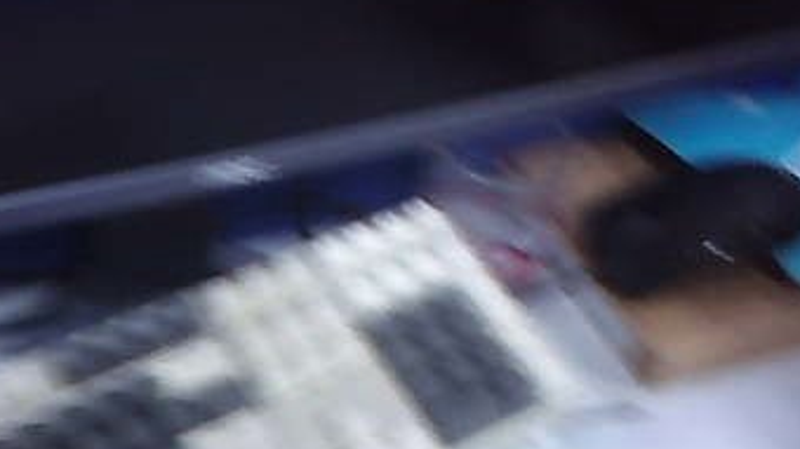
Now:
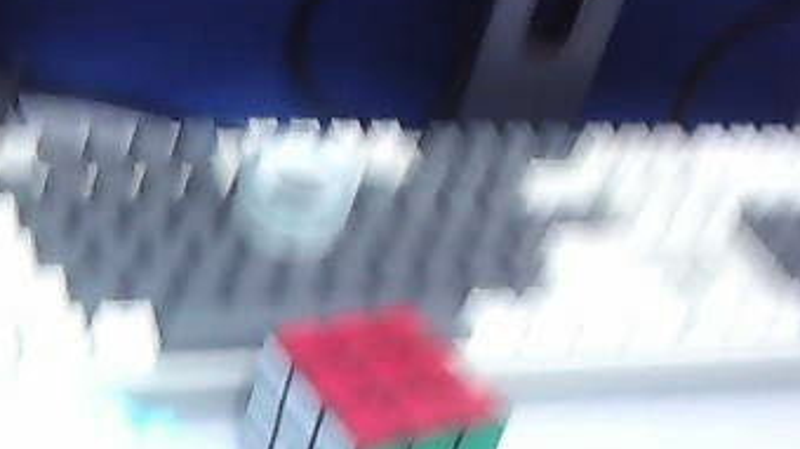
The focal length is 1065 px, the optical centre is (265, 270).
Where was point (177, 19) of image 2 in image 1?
out of view
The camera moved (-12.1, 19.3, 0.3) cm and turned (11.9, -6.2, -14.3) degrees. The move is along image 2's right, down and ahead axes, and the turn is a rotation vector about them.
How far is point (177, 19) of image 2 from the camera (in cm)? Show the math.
Same point in image 1: out of view, so can't triangulate
Depth ≈ 55.9 cm
